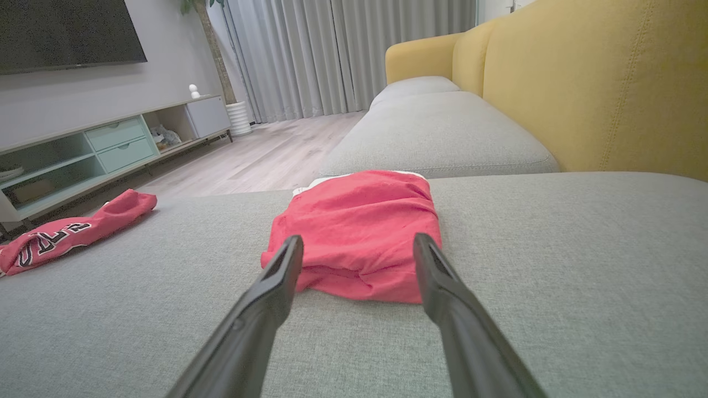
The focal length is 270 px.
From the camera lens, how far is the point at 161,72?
8.272 ft

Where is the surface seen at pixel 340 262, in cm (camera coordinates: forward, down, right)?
(21.4, 3.2, -1.1)

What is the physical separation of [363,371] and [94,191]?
2.69 meters

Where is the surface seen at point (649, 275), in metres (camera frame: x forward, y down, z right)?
(0.201, 0.042, 0.230)

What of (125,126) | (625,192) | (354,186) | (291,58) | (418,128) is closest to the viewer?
(354,186)

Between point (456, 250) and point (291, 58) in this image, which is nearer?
point (456, 250)

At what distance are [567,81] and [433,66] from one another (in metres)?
2.19

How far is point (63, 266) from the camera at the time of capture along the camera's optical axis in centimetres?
36.1

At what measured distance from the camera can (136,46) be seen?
2199 mm

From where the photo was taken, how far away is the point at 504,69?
3.369 feet

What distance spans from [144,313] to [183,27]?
3643 millimetres

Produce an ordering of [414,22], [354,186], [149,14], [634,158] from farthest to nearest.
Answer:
[414,22]
[149,14]
[634,158]
[354,186]

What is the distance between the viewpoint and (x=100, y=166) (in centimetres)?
174.3

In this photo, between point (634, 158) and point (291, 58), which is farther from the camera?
point (291, 58)

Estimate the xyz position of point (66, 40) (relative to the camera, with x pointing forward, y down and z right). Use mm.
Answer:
(1715, -1234, -1955)

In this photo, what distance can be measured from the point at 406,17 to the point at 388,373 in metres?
3.76

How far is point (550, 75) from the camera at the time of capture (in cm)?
64.0

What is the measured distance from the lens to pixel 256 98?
3761 mm

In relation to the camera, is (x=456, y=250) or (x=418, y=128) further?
(x=418, y=128)

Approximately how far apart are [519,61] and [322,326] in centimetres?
105.1

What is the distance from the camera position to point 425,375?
0.552ft

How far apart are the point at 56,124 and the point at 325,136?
1.93m

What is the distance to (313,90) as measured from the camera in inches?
141.18
